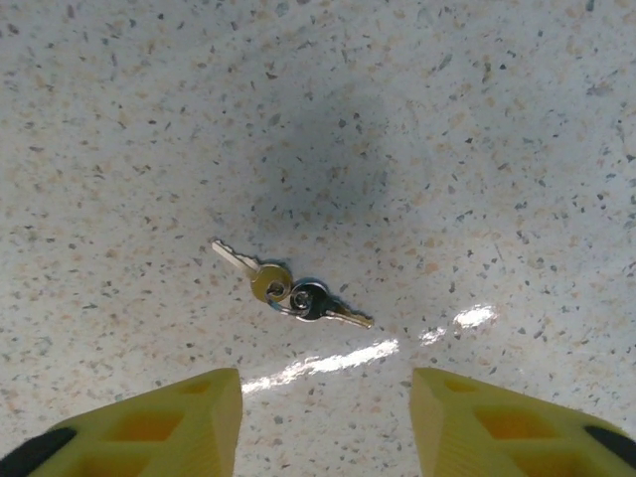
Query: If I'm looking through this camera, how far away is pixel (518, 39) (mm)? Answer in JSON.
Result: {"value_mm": 111}
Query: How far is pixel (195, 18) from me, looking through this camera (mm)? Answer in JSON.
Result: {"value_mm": 114}
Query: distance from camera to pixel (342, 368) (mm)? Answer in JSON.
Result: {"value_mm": 141}
